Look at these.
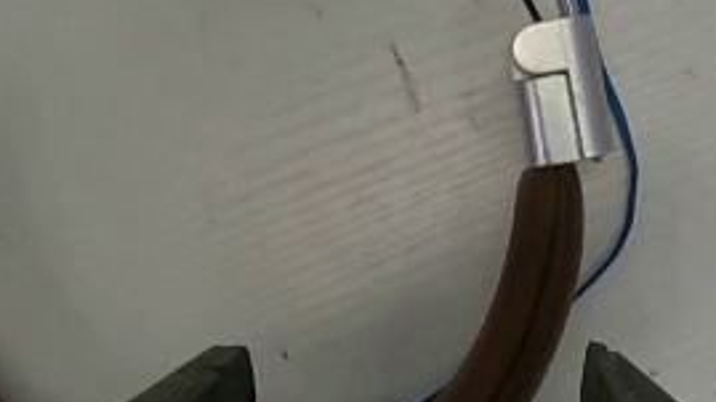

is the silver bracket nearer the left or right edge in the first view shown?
Right.

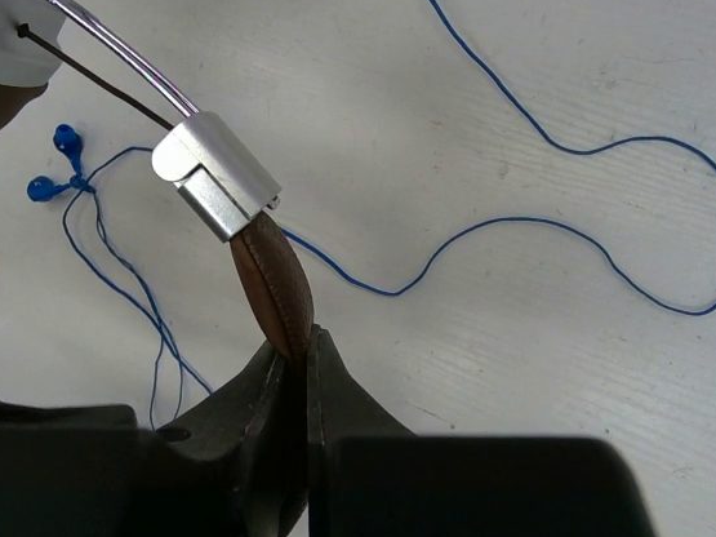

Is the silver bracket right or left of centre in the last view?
Left.

